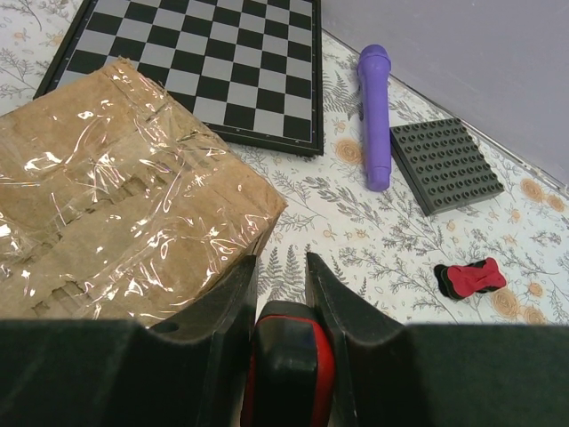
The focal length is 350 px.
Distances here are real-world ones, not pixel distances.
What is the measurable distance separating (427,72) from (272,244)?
1.288 ft

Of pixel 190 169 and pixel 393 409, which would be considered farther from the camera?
pixel 190 169

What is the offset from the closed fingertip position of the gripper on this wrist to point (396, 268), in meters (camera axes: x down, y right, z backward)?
(0.039, 0.129, -0.248)

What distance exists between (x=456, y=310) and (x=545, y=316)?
125 mm

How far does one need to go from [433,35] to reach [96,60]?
17.94 inches

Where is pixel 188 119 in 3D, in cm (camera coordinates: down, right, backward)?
(-4.2, -4.1, -15.1)

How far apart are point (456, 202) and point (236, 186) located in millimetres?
376

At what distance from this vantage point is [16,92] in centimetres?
38.0

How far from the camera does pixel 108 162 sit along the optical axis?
0.441 feet

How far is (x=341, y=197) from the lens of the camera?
42.2 cm

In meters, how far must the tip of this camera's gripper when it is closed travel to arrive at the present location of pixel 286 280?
0.214

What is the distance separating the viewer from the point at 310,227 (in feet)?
1.292

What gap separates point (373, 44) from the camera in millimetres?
508

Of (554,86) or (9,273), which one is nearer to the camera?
(9,273)

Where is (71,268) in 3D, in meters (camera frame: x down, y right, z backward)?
(0.017, -0.070, -0.114)

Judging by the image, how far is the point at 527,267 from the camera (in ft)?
1.459

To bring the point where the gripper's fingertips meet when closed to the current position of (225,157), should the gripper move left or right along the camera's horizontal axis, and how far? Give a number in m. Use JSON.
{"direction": "left", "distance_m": 0.024}

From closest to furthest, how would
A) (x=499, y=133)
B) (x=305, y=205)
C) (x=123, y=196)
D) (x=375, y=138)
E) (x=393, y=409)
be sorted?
(x=393, y=409) → (x=123, y=196) → (x=305, y=205) → (x=375, y=138) → (x=499, y=133)

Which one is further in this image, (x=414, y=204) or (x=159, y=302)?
(x=414, y=204)

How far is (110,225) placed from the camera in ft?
0.406

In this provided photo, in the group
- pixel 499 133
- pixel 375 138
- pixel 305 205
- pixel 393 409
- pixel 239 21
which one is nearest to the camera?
pixel 393 409

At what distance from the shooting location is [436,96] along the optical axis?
1.853 feet

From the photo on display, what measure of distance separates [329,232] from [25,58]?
0.406m

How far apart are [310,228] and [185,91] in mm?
218

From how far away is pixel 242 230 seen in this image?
0.435ft

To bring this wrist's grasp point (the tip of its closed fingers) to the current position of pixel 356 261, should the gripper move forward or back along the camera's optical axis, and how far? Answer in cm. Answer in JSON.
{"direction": "forward", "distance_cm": 23.9}

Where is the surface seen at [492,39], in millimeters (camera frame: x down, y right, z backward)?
(-242, 283, -471)
